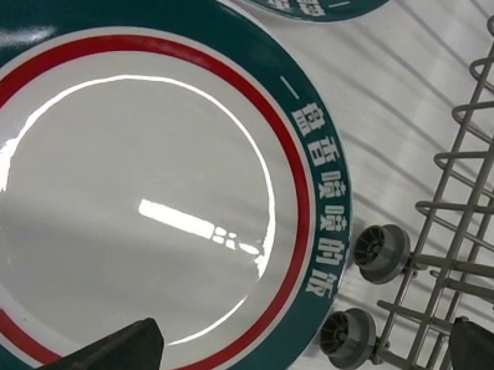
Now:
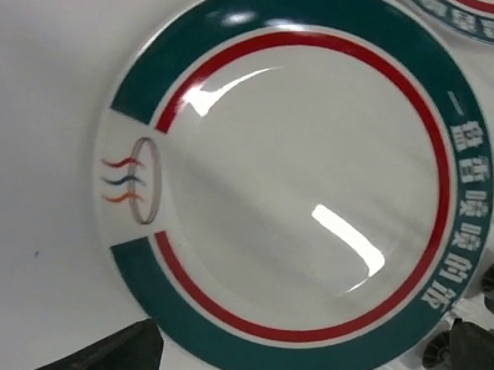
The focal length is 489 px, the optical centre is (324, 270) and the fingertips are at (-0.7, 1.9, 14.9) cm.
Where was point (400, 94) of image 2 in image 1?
[230, 87]
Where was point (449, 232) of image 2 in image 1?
[315, 218]
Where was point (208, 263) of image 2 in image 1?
[67, 327]
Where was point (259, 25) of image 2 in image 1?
[45, 37]
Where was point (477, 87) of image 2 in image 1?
[305, 67]
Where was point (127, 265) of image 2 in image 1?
out of view
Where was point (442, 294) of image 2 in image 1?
[324, 280]
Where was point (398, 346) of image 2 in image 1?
[298, 344]
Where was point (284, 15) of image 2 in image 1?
[72, 20]
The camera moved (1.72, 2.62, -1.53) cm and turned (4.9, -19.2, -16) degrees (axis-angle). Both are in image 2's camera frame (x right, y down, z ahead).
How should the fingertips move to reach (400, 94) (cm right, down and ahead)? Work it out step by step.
Match in image 1: (230, 87)
Lens distortion: small
Corrected for the turn = (230, 87) rotated by (-4.9, 19.2, 16) degrees = (441, 136)
Parallax in y = 136 − 94 = 42 px
Pixels from centre = 136 − 270 = -134 px
Depth = (focal length × move down − pixels from centre × move ahead) / parallax = (489 × 2.62 − (-134) × (-1.53)) / 42 = (1281.18 − 205.02) / 42 = 1076.16 / 42 = 25.6 cm
Right of the camera = (x − centre x) × depth / focal length = (400 − 324) × 25.6 / 489 = 4.0 cm
Down from the camera = (y − centre y) × depth / focal length = (94 − 270) × 25.6 / 489 = -9.2 cm
Offset = (right, down, depth) − fingertips = (4.0, -9.2, 25.6) − (-0.7, 1.9, 14.9) = (4.7, -11.1, 10.7) cm
Is that point where the fingertips would close? no
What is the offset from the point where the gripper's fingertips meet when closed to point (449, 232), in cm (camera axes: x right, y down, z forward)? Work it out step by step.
Match in image 1: (315, 218)
Lens distortion: small
Corrected for the turn = (315, 218) rotated by (-4.9, 19.2, 16) degrees = (492, 281)
Parallax in y = 281 − 232 = 49 px
Pixels from centre = 281 − 270 = 11 px
Depth = (focal length × move down − pixels from centre × move ahead) / parallax = (489 × 2.62 − 11 × (-1.53)) / 49 = (1281.18 − (-16.83)) / 49 = 1298.01 / 49 = 26.5 cm
Right of the camera = (x − centre x) × depth / focal length = (449 − 324) × 26.5 / 489 = 6.8 cm
Down from the camera = (y − centre y) × depth / focal length = (232 − 270) × 26.5 / 489 = -2.1 cm
Offset = (right, down, depth) − fingertips = (6.8, -2.1, 26.5) − (-0.7, 1.9, 14.9) = (7.5, -4.0, 11.6) cm
Is that point where the fingertips would close? no
